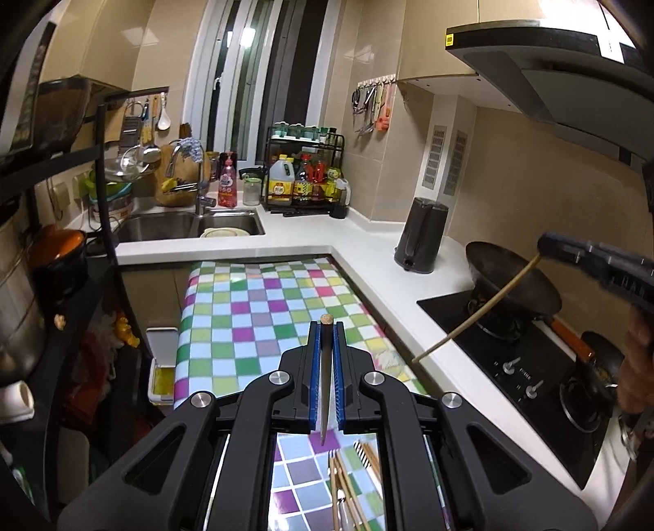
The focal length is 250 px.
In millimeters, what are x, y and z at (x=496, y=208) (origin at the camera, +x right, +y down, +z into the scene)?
(701, -240, 856)

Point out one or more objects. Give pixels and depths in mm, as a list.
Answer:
- white L-shaped counter (368, 253): 944 mm
- black stove (519, 368): 459 mm
- sink (192, 224): 1031 mm
- checkered table (253, 310): 628 mm
- condiment rack (304, 171): 1196 mm
- wok (535, 291): 588 mm

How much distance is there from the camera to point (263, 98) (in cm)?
114.4

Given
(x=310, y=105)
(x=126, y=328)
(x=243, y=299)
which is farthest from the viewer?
(x=310, y=105)

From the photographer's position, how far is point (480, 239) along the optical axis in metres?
0.96

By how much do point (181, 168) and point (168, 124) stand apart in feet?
1.07

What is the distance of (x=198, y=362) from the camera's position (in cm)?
44.6

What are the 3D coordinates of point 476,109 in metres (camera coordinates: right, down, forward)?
(0.679, -0.712, 0.832)

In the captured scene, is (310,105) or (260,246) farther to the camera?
(310,105)

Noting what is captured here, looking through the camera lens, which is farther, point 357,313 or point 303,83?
point 303,83

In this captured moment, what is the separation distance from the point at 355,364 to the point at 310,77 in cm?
154.6

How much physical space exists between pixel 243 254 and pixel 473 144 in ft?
3.56

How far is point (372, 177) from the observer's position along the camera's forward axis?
1060mm

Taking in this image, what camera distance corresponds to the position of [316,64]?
110.5 centimetres

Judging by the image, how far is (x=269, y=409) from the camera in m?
0.07

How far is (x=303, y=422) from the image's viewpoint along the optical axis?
0.07m

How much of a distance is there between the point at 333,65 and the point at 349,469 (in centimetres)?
167.3

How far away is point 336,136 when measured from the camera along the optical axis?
4.022ft
